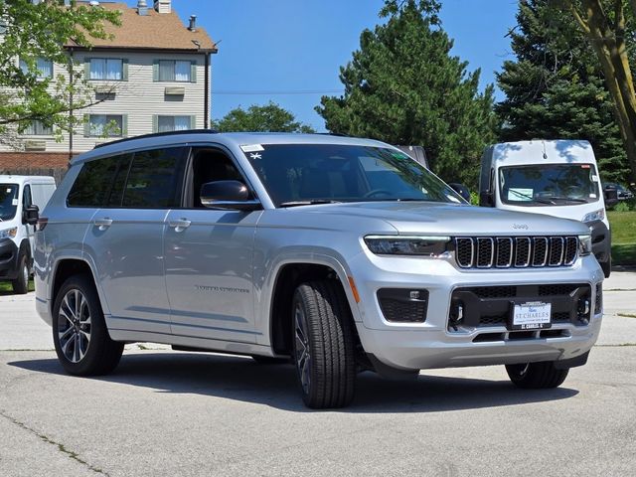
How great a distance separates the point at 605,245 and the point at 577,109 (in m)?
34.1

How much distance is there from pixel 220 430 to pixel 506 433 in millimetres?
1605

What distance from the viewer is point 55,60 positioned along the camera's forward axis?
33.0 metres

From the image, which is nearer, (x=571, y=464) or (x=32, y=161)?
(x=571, y=464)

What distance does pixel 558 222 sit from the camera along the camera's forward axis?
326 inches

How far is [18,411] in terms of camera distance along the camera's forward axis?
26.8ft

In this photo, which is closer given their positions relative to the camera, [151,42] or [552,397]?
[552,397]

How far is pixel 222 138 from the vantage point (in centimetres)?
923

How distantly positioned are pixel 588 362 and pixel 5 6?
24654 mm

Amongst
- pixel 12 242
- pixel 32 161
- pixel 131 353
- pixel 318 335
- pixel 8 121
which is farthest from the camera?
pixel 32 161

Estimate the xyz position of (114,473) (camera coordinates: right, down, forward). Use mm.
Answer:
(-967, 1119, 6172)

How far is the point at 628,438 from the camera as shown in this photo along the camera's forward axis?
273 inches

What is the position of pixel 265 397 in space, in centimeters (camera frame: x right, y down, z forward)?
(-35, 108, 880)

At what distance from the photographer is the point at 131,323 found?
382 inches

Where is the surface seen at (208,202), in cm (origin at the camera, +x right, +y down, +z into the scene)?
(-74, -24, 870)

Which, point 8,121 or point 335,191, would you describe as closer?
point 335,191

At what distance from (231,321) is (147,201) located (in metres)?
1.53

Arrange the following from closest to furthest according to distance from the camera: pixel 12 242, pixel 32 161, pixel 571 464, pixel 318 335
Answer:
pixel 571 464
pixel 318 335
pixel 12 242
pixel 32 161

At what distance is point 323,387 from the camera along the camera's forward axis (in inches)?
308

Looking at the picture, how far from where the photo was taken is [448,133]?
199 ft

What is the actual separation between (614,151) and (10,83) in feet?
106

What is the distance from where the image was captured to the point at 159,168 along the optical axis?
32.2 feet

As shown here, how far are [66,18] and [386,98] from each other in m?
28.5
